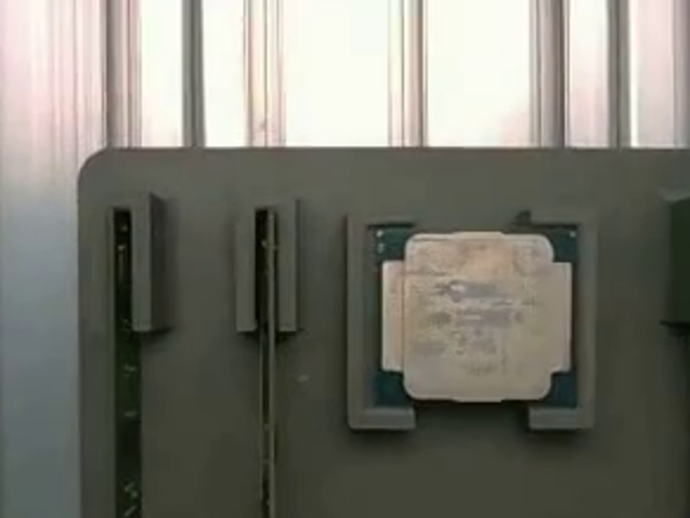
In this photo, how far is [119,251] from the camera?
0.749 ft

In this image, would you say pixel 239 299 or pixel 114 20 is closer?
pixel 239 299

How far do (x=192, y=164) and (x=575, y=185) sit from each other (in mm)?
104

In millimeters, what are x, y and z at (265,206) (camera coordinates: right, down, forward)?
(-20, -12, 229)

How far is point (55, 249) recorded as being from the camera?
25.6 centimetres

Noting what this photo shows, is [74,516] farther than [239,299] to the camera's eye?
Yes

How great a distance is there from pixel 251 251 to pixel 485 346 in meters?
0.064

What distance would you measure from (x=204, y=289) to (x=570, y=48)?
0.401 ft

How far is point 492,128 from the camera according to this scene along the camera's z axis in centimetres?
26.3

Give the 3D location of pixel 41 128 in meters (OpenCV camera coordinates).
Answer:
(-0.085, -0.036, 0.259)

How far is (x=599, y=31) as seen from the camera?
0.879 ft

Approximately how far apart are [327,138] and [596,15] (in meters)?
0.083

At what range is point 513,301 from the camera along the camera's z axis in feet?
0.789

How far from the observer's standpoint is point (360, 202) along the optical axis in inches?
9.99

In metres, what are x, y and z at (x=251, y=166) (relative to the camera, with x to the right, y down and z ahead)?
(-0.026, -0.025, 0.254)

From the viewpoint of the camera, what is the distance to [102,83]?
26.1 cm

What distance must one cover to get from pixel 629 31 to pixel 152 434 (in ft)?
0.568

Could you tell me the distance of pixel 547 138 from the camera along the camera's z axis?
265 mm

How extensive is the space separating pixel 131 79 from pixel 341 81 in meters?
0.059

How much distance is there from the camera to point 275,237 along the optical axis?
0.229 metres
